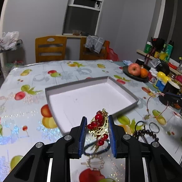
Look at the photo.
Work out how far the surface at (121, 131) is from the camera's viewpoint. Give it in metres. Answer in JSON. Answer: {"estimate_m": 0.088}
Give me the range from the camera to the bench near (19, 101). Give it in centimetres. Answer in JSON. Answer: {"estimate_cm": 28.2}
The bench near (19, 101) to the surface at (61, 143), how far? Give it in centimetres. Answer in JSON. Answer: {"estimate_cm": 32.2}
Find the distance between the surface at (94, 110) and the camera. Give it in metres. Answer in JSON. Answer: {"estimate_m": 0.307}
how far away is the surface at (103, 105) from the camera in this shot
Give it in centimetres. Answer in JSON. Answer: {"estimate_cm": 33.5}
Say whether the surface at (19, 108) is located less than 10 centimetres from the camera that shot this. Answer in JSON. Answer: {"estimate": false}
